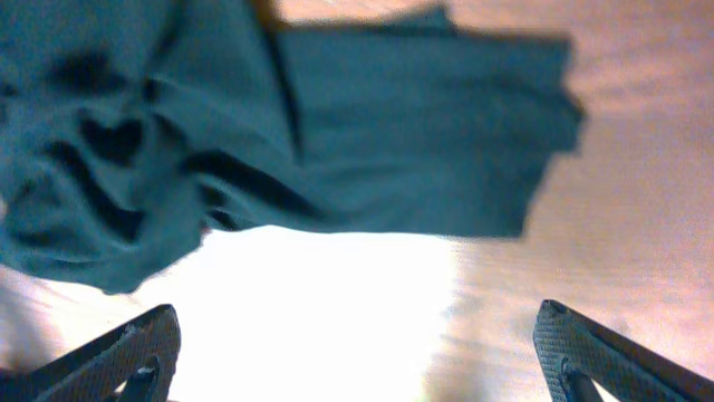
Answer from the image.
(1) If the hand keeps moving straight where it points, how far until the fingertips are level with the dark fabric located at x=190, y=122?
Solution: Approximately 0.229 meters
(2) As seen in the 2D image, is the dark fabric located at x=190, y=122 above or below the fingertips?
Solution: Above
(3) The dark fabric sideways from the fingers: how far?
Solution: 0.138 meters to the left
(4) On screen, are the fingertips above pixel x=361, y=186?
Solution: No
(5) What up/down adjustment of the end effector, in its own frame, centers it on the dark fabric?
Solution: 0.004 meters up
